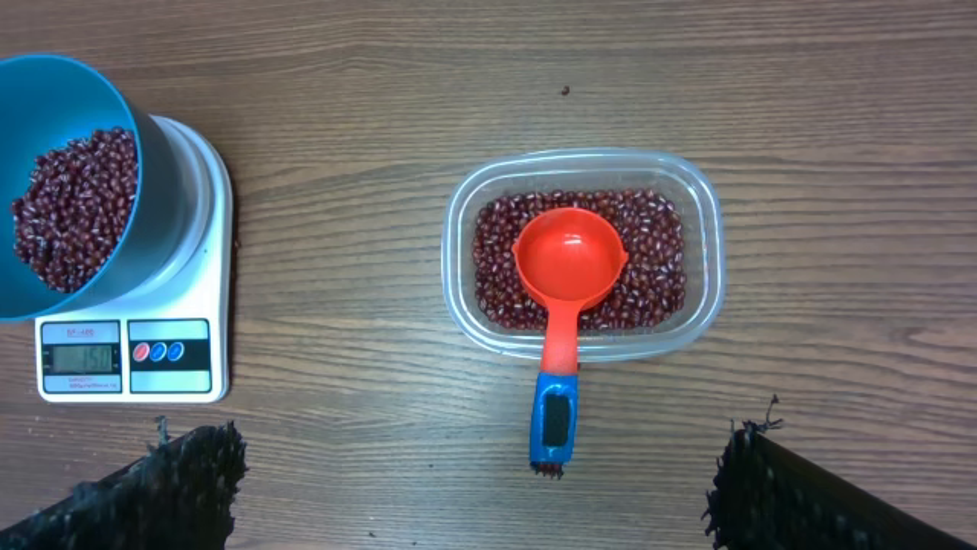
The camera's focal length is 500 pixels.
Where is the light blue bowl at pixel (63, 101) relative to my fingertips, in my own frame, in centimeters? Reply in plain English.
Estimate: 29.8 centimetres to the left, 3.7 centimetres up and 28.9 centimetres forward.
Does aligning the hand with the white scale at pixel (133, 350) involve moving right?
No
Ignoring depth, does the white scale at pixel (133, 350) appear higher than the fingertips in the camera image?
Yes.
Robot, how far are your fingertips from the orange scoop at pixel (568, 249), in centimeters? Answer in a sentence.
Distance is 23.0 centimetres.
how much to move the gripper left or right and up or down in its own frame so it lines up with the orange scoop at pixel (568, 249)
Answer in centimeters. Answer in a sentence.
The in-plane displacement from the gripper axis to the orange scoop at pixel (568, 249) amounts to 5.2 centimetres to the right and 4.5 centimetres down.
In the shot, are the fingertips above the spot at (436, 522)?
Yes.
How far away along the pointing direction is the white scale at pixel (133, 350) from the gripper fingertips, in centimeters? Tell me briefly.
The white scale at pixel (133, 350): 23.9 centimetres.
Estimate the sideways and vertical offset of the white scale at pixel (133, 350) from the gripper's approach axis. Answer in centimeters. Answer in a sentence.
The alignment correction needed for the white scale at pixel (133, 350) in the end effector's frame is 26.6 centimetres to the left and 13.6 centimetres down.
